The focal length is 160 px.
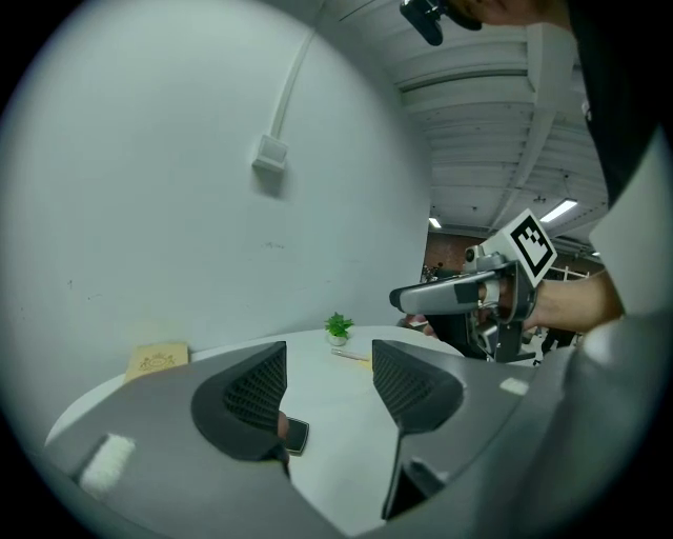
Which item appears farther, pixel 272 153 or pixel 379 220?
pixel 379 220

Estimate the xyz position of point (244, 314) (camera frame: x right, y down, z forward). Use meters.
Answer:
(-0.272, 0.144, 0.445)

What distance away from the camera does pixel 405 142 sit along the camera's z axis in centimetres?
102.7

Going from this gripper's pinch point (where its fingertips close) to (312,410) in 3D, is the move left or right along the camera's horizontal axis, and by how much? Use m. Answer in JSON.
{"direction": "left", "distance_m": 0.050}

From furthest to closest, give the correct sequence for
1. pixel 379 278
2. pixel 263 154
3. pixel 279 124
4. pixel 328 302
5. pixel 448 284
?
pixel 379 278, pixel 328 302, pixel 279 124, pixel 263 154, pixel 448 284

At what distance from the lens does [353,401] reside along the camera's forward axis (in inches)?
11.92

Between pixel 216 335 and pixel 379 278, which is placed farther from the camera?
pixel 379 278

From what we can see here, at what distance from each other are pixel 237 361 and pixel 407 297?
14.5cm

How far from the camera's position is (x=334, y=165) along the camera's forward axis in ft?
1.919

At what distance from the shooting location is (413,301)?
14.1cm

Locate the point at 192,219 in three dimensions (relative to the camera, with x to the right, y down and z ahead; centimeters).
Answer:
(-34.0, -11.8, 30.5)

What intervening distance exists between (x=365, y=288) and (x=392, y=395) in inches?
34.13

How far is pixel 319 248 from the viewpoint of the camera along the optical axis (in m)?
0.615

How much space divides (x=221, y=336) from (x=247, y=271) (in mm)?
217

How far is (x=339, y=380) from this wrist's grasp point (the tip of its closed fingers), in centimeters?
35.4

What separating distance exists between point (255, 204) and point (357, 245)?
1.680 feet

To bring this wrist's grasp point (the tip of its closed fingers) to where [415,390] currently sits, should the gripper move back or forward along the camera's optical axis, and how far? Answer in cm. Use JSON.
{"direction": "back", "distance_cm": 5.6}

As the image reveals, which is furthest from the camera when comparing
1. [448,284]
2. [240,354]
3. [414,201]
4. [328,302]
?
[414,201]

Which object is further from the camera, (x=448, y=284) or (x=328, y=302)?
(x=328, y=302)

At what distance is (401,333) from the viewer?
0.645 m

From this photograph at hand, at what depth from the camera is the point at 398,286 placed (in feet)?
4.317

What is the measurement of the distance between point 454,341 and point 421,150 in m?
1.931

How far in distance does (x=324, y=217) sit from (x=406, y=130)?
4.110 feet

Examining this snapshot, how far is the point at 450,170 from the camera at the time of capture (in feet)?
6.560

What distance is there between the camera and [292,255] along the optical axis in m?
0.536

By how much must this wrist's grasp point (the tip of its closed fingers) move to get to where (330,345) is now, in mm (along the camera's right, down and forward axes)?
(-14, 218, 410)

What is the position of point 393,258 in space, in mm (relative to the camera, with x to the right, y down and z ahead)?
(462, -71, 1146)
